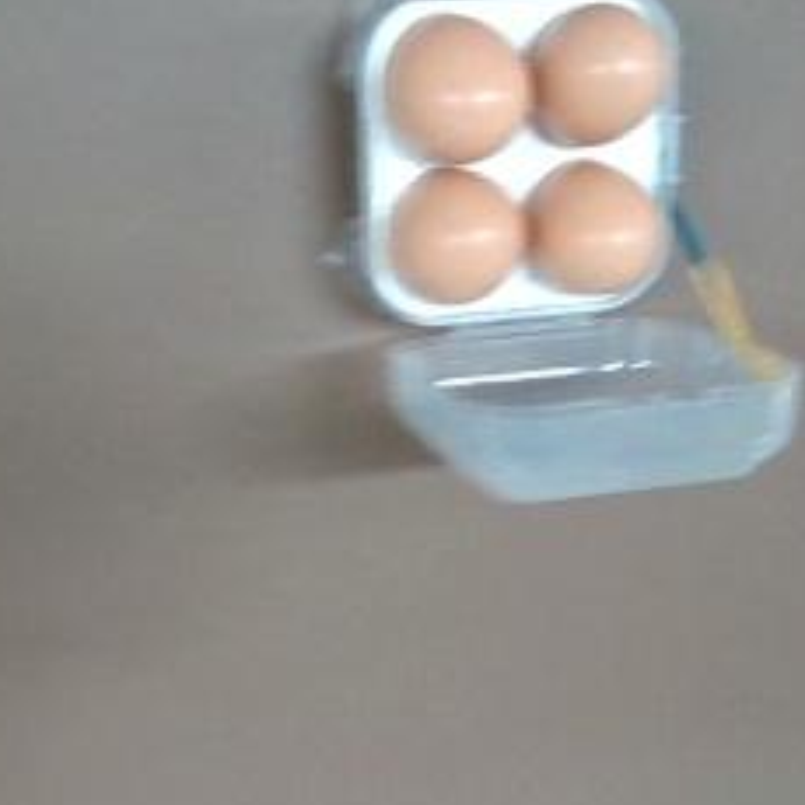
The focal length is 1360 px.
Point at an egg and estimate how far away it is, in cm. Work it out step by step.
Position in the image: (453, 75)
Endpoints: (402, 38), (506, 142)
Apparent span = sqrt((506 - 402)^2 + (142 - 38)^2) = 147 px
Real span: about 4.4 cm
Distance = focal length * real span / apparent span = 1360 * 4.4 / 147 = 40.7 cm
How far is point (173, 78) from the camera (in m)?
0.429
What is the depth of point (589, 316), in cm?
45.1
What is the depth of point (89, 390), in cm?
45.9
